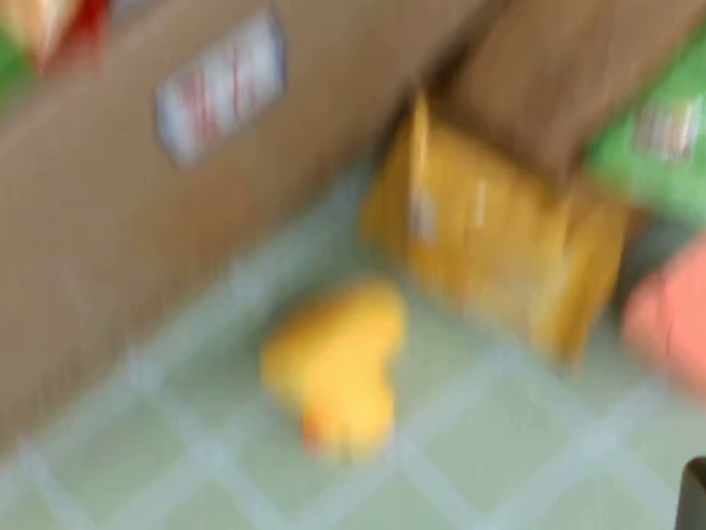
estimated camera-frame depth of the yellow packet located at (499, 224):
28.9 cm
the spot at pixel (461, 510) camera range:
30.7 cm
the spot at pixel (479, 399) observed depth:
31.6 cm
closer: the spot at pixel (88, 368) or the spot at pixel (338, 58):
the spot at pixel (338, 58)
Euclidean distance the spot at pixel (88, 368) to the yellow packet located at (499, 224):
14.0 cm
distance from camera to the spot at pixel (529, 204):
28.8 cm
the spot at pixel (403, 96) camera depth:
31.9 cm
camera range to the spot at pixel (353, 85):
28.8 cm
